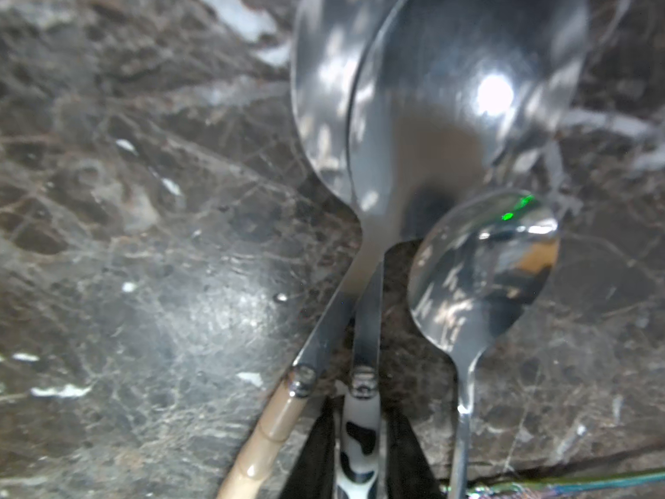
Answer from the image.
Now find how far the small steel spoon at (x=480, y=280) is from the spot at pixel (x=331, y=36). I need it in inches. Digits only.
2.5

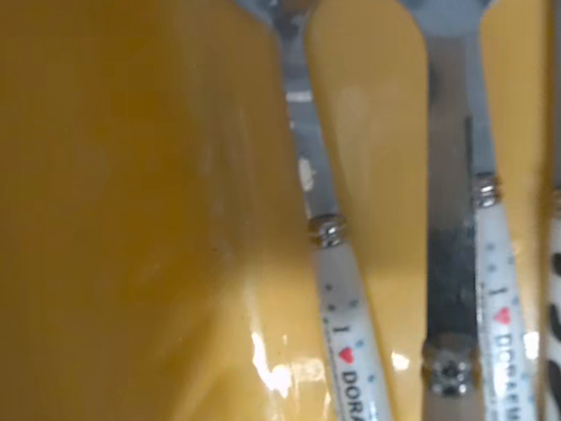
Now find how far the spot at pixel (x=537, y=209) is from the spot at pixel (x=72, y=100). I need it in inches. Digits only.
3.7

